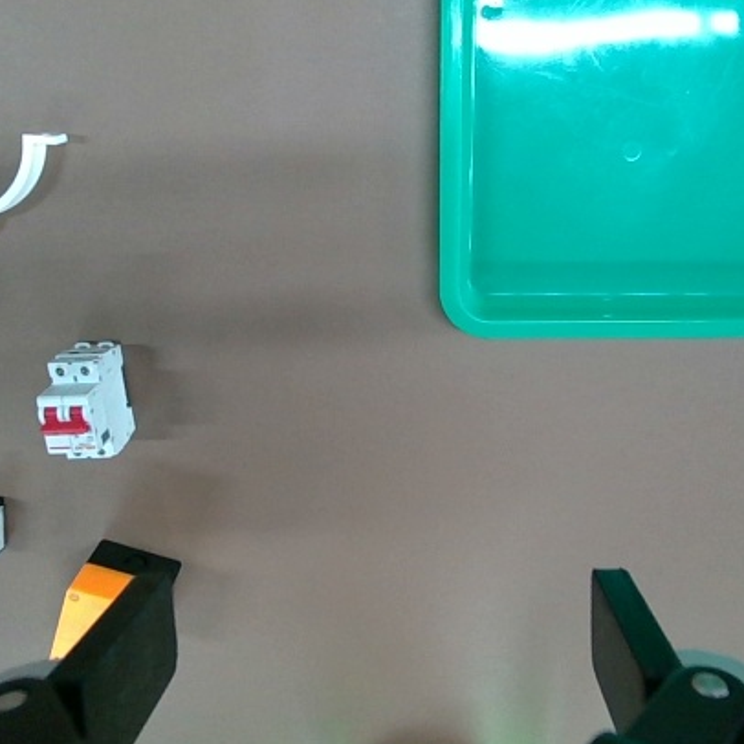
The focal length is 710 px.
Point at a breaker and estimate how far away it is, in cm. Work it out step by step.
Position in the image: (85, 409)
Opposite edges: (73, 348), (93, 458)
Span in the image = √((93 − 73)² + (458 − 348)²) = 112 px
Actual span ≈ 8.1 cm
Distance = focal length × actual span ÷ span in the image = 710 × 8.1 ÷ 112 = 51.3 cm
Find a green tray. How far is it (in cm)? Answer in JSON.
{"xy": [688, 121], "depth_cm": 49.6}
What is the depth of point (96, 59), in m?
0.476
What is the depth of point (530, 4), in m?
0.470
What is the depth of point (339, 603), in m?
0.621
